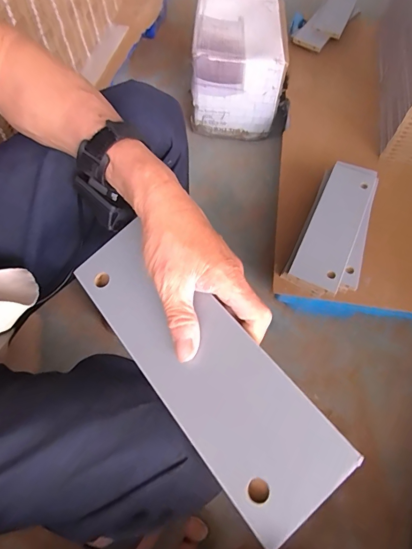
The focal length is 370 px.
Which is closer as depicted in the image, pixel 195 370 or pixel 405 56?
pixel 195 370

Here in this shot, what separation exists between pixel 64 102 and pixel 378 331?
0.73 meters

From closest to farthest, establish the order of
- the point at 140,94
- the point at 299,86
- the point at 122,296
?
1. the point at 122,296
2. the point at 140,94
3. the point at 299,86

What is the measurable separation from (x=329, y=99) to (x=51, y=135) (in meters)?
0.83

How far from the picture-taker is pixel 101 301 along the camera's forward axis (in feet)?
1.10

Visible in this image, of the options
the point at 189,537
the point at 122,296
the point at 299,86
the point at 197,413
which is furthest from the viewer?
the point at 299,86

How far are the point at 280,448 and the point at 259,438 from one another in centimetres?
1.6

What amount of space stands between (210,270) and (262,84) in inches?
29.16

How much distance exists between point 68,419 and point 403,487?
0.63 meters

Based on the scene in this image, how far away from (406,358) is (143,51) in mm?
1203

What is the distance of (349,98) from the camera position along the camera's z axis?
93.2 cm

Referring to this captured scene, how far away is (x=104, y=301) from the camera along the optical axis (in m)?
0.34

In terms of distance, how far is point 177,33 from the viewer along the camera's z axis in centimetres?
128.3

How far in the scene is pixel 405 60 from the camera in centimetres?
79.9

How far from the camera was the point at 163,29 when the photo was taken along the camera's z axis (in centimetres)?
127.6

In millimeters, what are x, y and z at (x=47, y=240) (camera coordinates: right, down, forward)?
(-184, -40, 438)

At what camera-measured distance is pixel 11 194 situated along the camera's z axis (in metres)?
0.41

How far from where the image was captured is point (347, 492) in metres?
0.66

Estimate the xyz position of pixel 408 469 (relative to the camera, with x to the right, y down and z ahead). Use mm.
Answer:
(358, 344, 665)

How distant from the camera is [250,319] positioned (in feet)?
0.96

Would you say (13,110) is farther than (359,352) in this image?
No

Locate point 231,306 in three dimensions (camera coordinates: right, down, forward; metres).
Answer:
(0.020, 0.025, 0.296)
